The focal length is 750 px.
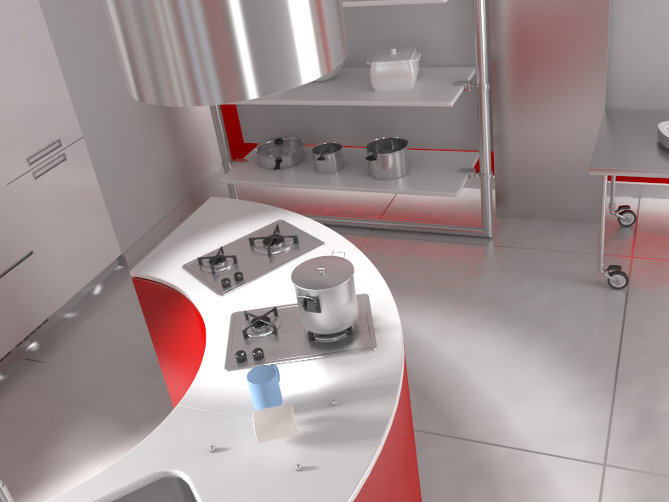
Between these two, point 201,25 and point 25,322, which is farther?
point 25,322

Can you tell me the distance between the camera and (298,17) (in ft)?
6.17

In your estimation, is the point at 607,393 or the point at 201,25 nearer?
the point at 201,25

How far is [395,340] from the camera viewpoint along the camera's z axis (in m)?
2.24

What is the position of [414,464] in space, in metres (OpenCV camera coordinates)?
(0.25, 0.66, 2.33)

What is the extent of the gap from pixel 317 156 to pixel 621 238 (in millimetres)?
1774

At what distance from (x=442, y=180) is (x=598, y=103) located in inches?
35.8

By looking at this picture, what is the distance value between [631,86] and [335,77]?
1.60 metres

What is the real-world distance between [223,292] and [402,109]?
7.54 feet

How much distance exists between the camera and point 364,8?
4266mm

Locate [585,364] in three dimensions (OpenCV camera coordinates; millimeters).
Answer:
(1110, 502, 3329)

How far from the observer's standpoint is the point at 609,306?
3.66 meters

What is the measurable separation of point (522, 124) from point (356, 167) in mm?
977

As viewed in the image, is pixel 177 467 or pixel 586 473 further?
pixel 586 473

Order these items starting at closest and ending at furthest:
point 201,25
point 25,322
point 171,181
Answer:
point 201,25, point 25,322, point 171,181

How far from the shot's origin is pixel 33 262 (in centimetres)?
397

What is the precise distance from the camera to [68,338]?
4070 millimetres

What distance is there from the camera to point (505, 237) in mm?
4338

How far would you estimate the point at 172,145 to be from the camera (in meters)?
5.00

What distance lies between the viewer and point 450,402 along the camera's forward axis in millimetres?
3242

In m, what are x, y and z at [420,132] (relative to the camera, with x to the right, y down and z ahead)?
(0.52, -0.71, 4.54)

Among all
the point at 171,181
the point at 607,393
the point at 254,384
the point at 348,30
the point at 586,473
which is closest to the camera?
the point at 254,384

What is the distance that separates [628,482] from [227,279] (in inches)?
64.4
